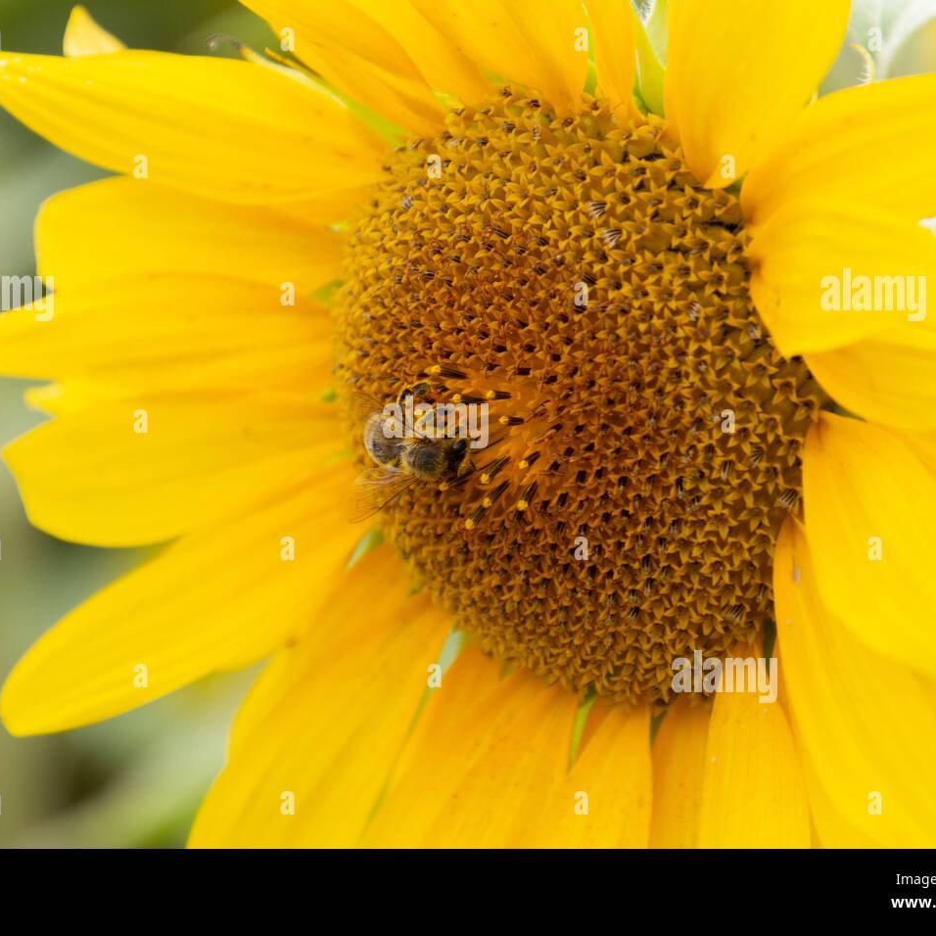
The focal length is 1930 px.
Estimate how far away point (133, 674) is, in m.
0.242
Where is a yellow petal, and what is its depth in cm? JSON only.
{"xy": [182, 121], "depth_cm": 23.2}
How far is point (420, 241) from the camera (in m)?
0.228
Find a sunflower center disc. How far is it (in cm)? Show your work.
Pixel: (576, 394)
Edge pixels: (490, 104), (668, 699)
Size in pixels = sqrt((668 - 490)^2 + (699 - 104)^2) = 621 px
Real size: about 7.1 cm
Depth = focal length * real size / size in pixels = 1930 * 7.1 / 621 = 22.1 cm
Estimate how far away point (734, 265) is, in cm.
21.3
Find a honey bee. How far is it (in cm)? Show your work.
Pixel: (401, 457)
Edge pixels: (357, 477), (469, 447)
Size in pixels = sqrt((469 - 357)^2 + (477 - 447)^2) = 116 px
Real size: about 1.4 cm
Depth = focal length * real size / size in pixels = 1930 * 1.4 / 116 = 23.3 cm
